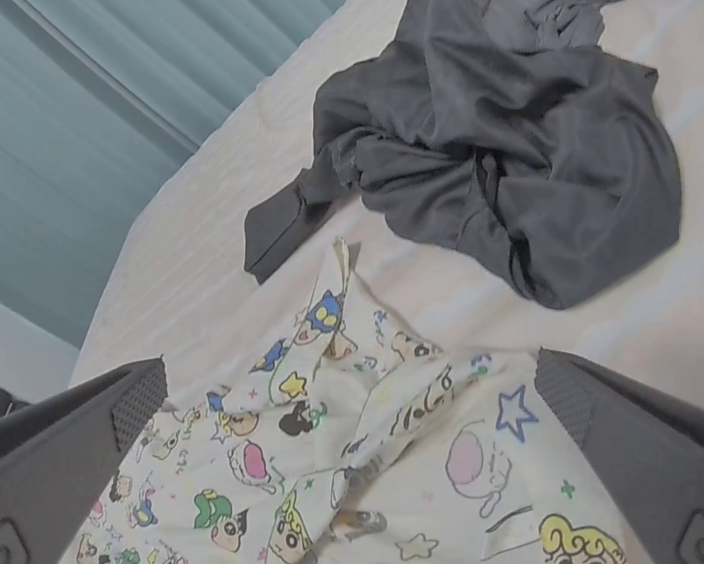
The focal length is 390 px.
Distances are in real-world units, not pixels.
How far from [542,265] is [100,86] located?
1644 mm

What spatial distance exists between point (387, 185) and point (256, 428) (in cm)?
22.1

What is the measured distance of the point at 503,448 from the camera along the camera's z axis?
0.190m

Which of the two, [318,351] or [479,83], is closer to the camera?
[479,83]

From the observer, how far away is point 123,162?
4.802ft

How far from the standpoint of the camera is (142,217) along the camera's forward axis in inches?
52.03

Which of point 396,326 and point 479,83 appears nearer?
point 479,83

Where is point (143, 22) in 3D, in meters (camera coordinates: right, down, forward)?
(-0.764, -0.886, 1.098)

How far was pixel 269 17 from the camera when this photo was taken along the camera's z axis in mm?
1177

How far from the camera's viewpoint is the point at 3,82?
3.645ft

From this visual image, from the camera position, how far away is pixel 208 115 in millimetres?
1397

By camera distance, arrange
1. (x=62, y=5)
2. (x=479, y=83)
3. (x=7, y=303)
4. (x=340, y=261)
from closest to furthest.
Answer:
(x=479, y=83)
(x=340, y=261)
(x=62, y=5)
(x=7, y=303)

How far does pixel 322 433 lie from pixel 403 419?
75 mm

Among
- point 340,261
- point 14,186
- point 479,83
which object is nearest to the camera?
point 479,83

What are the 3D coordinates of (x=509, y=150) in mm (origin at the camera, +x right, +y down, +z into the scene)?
(102, -79, 232)

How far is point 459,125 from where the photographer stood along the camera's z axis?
228mm

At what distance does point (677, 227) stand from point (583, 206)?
0.176 feet

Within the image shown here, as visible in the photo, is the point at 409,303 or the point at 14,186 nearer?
the point at 409,303

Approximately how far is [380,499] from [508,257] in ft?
0.534

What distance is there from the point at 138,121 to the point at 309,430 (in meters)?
1.521

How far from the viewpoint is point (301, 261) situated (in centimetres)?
42.7

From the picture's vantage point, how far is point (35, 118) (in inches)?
49.17

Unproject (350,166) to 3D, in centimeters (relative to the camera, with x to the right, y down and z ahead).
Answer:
(-0.1, -9.8, 33.1)
